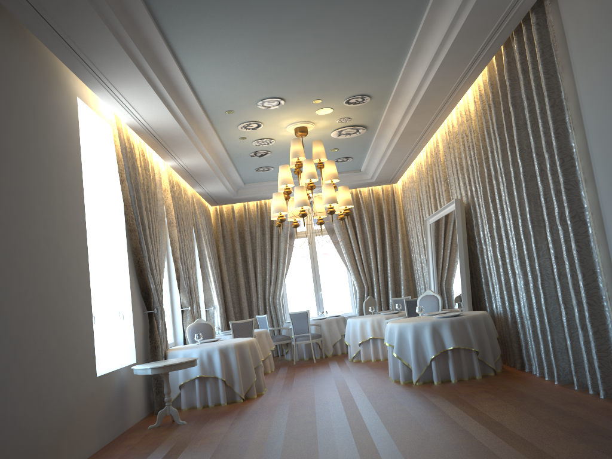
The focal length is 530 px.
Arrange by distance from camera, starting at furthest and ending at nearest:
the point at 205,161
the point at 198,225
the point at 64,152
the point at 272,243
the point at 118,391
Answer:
the point at 272,243 → the point at 198,225 → the point at 205,161 → the point at 118,391 → the point at 64,152

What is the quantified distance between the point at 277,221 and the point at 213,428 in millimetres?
3949

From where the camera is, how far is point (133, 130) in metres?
7.72

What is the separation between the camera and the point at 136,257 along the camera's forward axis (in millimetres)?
7647

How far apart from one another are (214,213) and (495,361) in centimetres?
865

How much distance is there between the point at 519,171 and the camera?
265 inches

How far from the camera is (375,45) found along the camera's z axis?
21.5 ft

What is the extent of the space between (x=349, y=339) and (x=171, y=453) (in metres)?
6.00

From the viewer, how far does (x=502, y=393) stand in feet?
19.7

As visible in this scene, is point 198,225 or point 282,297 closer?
point 198,225

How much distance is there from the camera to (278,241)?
13.9 metres

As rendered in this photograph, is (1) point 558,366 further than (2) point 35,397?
Yes

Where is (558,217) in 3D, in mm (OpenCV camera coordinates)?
(2728, -126, 5726)

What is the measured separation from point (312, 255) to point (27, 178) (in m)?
9.85

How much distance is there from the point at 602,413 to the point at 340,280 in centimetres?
1597

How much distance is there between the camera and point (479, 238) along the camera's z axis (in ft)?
27.8

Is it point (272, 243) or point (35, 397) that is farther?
point (272, 243)

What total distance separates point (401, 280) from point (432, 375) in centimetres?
650

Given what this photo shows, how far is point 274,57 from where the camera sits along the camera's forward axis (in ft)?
21.5

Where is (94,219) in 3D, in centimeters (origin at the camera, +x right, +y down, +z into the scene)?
(-301, -15, 754)

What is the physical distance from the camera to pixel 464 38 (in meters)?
6.11

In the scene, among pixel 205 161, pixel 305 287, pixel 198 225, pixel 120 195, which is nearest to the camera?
pixel 120 195

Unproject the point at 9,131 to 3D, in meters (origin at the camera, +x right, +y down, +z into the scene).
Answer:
(-2.63, -0.87, 4.69)
